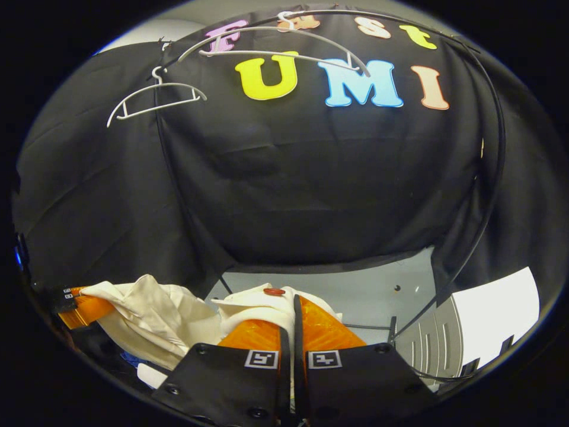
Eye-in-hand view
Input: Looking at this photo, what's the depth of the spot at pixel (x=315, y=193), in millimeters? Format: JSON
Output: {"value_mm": 962}
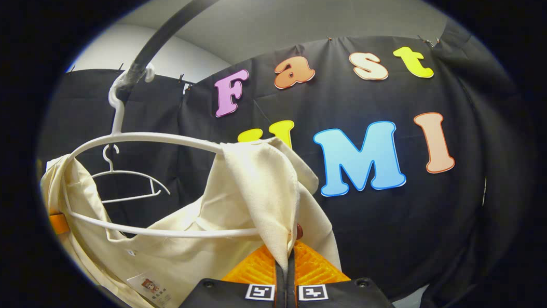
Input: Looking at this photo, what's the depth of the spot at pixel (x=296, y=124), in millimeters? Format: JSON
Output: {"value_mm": 751}
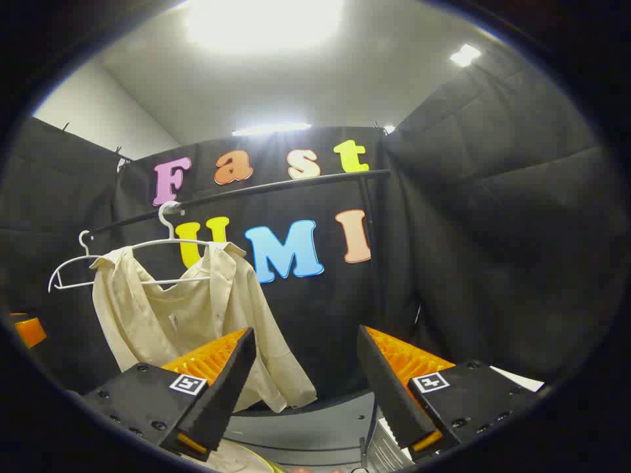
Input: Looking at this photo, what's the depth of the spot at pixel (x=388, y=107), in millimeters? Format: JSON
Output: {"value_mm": 2169}
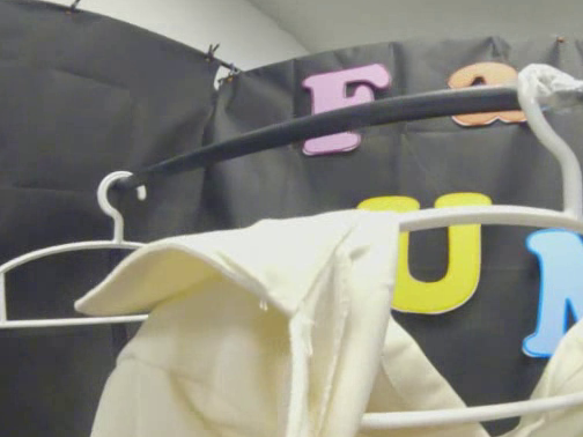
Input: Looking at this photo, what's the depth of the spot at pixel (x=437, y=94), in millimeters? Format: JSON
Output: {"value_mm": 208}
